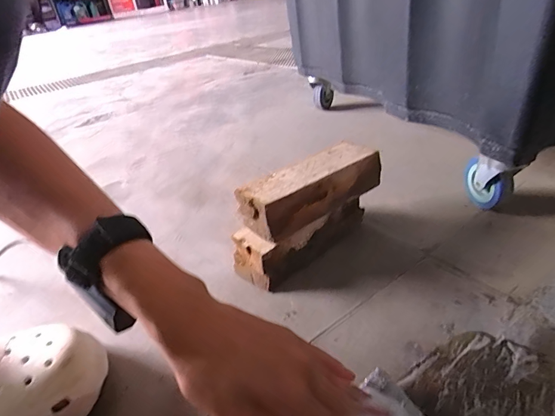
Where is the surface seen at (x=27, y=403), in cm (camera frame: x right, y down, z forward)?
(-19.7, 15.4, 28.7)

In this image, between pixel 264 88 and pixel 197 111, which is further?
pixel 264 88

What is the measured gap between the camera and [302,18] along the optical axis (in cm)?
75.5

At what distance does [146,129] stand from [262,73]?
0.554 metres

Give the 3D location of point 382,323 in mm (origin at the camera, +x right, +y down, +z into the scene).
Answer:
(104, 114, 360)

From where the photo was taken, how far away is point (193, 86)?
133.1cm

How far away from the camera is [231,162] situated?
73.7cm

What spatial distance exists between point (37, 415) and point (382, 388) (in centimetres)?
27.5

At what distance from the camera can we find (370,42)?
0.572m

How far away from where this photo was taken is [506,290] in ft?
1.240

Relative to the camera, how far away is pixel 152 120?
40.31 inches

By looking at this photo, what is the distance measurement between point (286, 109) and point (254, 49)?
96.6 centimetres

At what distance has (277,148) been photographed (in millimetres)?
773

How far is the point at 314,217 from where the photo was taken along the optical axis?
1.400 feet

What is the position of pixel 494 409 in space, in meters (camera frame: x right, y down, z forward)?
(0.167, 0.156, 0.281)

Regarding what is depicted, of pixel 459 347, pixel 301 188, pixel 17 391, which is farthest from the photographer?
pixel 301 188

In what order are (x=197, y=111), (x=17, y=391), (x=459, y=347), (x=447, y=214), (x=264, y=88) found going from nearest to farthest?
(x=17, y=391) < (x=459, y=347) < (x=447, y=214) < (x=197, y=111) < (x=264, y=88)

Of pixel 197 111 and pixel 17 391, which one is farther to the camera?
pixel 197 111

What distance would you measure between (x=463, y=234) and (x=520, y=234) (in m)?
0.065

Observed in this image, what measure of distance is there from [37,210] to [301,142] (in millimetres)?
598

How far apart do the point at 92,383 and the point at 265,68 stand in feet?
4.161

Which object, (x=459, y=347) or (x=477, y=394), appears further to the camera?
(x=459, y=347)

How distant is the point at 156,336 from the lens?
24.3cm
